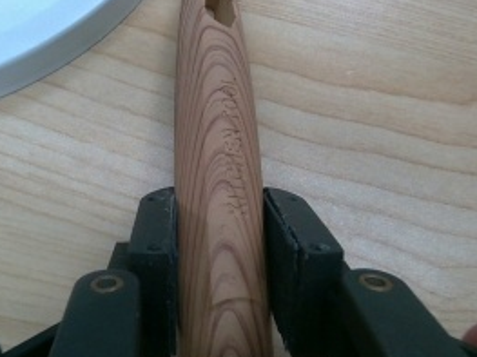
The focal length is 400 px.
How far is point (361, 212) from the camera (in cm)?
11.5
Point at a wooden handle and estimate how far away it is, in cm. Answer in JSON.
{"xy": [222, 285], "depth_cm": 8.1}
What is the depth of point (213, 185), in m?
0.087
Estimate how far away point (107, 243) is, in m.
0.112
